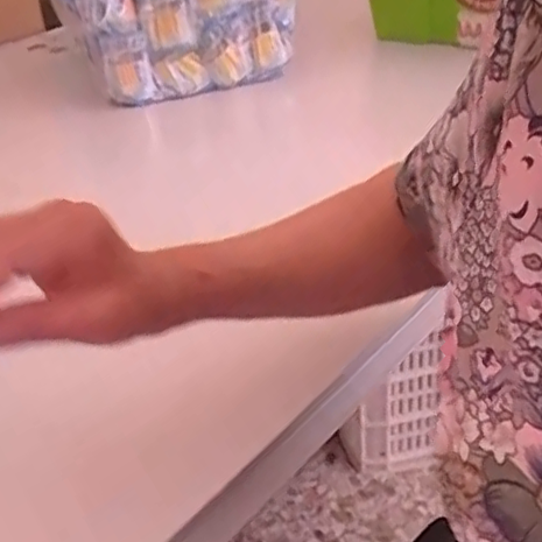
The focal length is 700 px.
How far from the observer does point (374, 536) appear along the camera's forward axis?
1134 mm

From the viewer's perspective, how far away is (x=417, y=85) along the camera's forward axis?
1.675 m

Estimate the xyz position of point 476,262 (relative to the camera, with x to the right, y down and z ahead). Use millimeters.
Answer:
(86, -4, 298)

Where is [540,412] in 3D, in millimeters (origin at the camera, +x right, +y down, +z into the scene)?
(91, 47, 243)

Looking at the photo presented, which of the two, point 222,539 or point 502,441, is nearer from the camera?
point 502,441

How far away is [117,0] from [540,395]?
829 millimetres

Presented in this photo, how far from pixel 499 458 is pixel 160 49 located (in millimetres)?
827

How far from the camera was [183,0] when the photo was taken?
92.6cm

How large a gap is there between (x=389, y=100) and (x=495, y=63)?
55.43 inches

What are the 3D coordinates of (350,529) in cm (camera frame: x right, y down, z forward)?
(12.6, 41.3, 114.0)

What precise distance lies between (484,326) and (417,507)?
968 mm

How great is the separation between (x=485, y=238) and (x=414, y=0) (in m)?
0.920

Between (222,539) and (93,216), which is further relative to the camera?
(222,539)

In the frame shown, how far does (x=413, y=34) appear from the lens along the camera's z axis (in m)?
1.131

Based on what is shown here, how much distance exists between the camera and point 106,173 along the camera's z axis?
5.250 feet

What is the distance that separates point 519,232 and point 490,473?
8.9 cm

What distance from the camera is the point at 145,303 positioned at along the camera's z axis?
0.362 metres

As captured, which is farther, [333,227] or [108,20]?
[108,20]

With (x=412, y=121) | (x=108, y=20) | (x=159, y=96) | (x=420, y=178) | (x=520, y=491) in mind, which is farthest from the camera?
(x=412, y=121)

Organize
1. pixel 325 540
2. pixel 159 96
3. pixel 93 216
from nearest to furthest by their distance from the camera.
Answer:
pixel 93 216
pixel 159 96
pixel 325 540

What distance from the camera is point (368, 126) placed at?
1.643 meters

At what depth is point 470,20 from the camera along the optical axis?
3.445 ft

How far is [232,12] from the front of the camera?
0.948 m
